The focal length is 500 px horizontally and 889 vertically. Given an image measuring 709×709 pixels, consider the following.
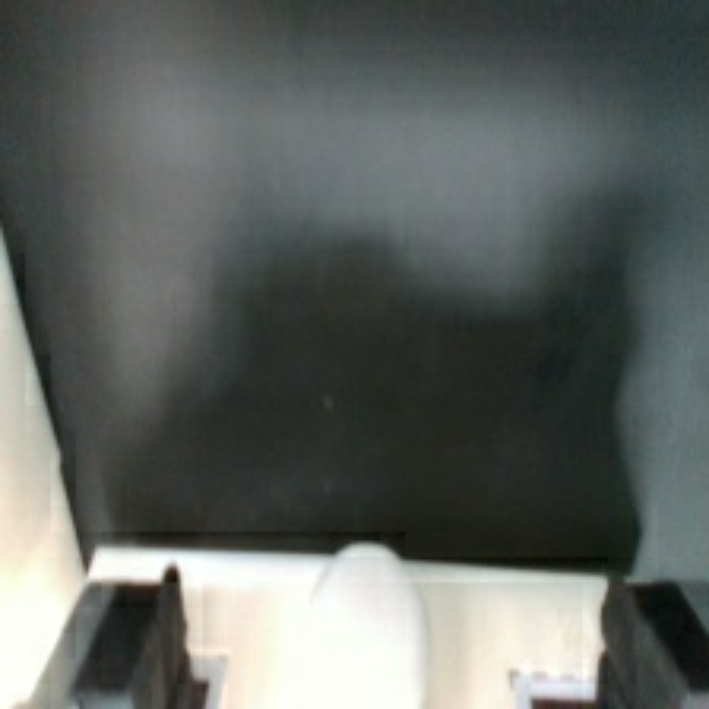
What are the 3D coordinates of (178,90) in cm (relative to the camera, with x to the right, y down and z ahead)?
(-2.7, -2.2, 7.5)

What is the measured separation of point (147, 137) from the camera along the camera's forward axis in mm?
78

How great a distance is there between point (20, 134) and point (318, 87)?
0.154ft

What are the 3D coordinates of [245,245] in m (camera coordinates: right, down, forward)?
(-0.019, -0.010, 0.083)

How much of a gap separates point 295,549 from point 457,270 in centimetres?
4.5

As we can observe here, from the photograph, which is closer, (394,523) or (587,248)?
(587,248)

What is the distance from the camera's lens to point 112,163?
0.260ft

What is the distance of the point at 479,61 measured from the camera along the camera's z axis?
7.2 cm

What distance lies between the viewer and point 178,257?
3.31 inches

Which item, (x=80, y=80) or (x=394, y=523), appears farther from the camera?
(x=394, y=523)

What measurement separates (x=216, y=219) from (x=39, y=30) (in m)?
0.03

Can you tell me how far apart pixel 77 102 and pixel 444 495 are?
7.4cm

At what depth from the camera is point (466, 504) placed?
100mm

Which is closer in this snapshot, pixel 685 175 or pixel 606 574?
pixel 685 175

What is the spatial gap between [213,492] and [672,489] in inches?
3.55

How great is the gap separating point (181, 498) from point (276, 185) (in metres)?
0.04

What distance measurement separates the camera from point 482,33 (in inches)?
2.80

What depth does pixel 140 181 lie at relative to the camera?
3.15 inches

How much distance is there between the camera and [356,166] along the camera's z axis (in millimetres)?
78

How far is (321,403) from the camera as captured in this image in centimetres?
9.3

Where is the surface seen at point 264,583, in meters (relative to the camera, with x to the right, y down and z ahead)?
(-0.018, 0.025, 0.093)
